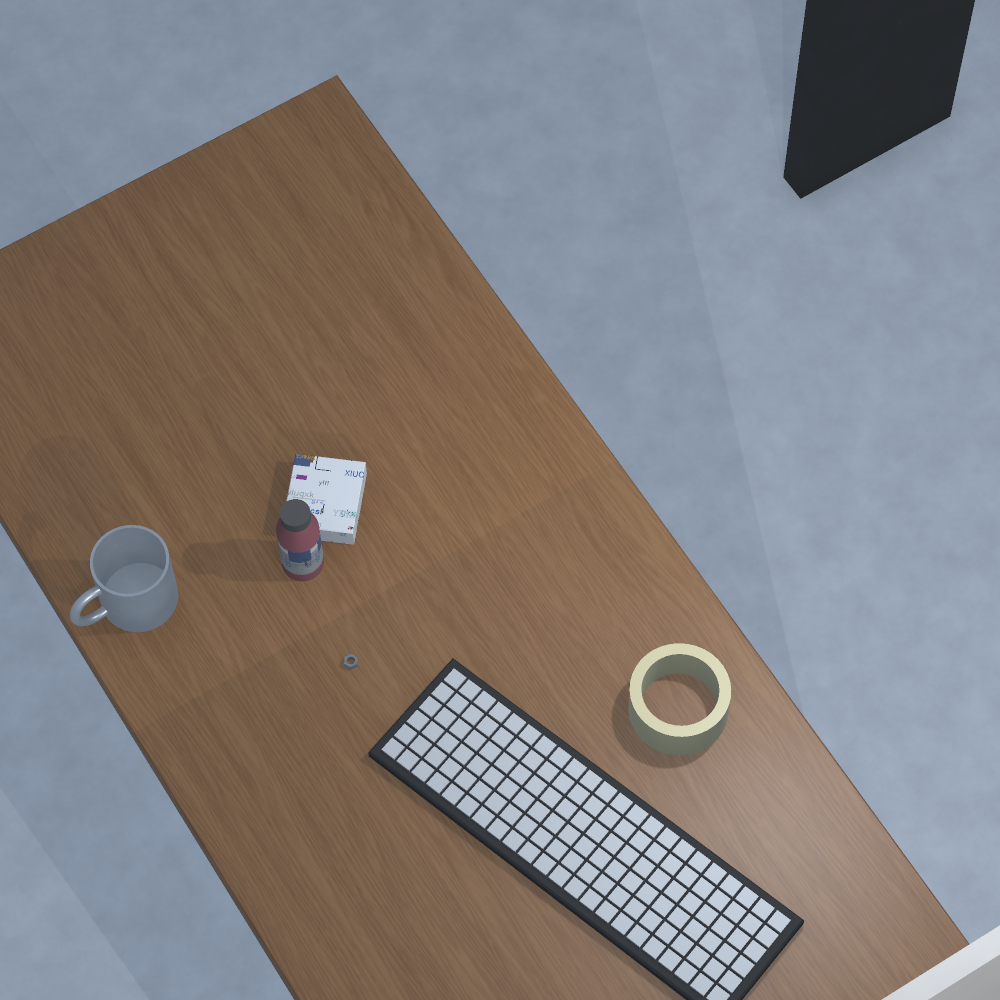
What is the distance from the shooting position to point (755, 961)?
2.88 metres

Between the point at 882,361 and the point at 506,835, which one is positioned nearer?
the point at 506,835

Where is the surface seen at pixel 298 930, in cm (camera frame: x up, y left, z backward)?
(-41.1, 19.3, -291.3)

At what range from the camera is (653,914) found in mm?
2898

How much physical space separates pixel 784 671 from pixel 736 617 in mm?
100

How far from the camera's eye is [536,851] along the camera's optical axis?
2928mm

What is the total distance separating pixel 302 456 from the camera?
3.11 metres

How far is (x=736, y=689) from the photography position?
118.92 inches

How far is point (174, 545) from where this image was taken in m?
3.10

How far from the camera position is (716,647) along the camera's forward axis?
3.04 metres

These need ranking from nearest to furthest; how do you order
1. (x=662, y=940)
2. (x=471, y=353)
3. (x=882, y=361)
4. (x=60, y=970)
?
(x=662, y=940)
(x=471, y=353)
(x=60, y=970)
(x=882, y=361)

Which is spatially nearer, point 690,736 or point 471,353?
point 690,736

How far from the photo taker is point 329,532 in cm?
307.9

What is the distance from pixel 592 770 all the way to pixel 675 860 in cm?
12.2

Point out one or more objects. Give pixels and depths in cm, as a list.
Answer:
- bottle [299,541]: 300.5 cm

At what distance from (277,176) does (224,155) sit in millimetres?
65

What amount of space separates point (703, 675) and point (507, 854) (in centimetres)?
26.8

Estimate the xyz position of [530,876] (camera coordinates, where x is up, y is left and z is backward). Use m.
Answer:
(-0.361, -0.029, -2.922)
